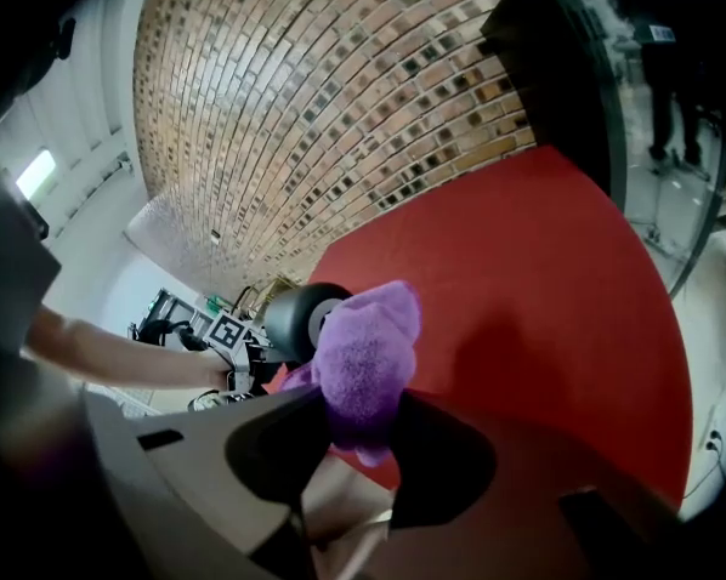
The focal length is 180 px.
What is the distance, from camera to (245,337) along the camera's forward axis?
313 millimetres

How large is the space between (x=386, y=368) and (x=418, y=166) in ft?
2.472

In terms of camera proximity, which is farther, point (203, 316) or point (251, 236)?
point (203, 316)

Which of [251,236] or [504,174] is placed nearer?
[504,174]

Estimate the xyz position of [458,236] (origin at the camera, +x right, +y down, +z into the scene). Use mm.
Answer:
(167, -95, 292)

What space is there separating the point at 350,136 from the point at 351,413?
0.811m

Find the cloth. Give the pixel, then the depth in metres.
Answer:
(368,347), 0.087 metres

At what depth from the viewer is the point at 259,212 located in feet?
3.519

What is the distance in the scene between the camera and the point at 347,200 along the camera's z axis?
2.750 ft

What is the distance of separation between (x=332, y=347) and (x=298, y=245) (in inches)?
51.51

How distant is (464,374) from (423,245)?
24.9 cm

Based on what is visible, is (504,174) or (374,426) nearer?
(374,426)

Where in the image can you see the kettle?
[295,322]

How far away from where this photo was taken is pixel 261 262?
5.481 feet

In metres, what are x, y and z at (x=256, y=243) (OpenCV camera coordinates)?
(-0.896, -0.397, 1.391)

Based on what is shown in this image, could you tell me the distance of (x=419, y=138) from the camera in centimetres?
51.6

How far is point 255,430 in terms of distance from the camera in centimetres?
4.4

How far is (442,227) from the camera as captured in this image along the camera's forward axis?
33.5cm

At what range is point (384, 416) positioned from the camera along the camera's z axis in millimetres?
81
